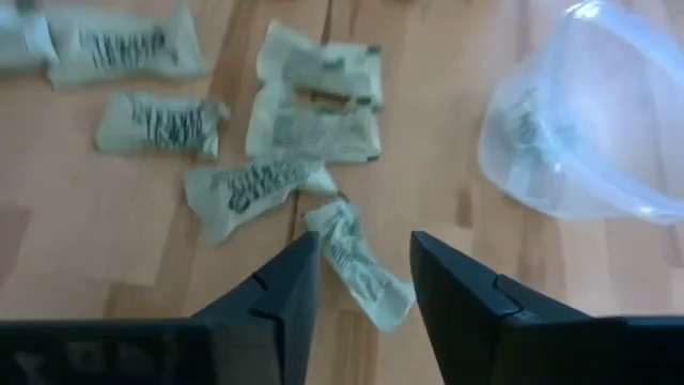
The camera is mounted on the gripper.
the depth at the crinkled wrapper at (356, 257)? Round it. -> The camera is 14 centimeters from the crinkled wrapper at (356, 257).
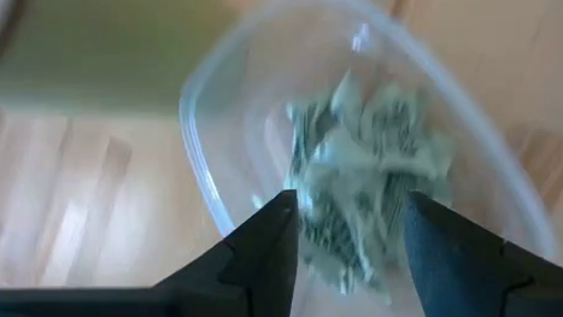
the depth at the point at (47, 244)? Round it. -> The camera is 30 centimeters from the point at (47, 244).
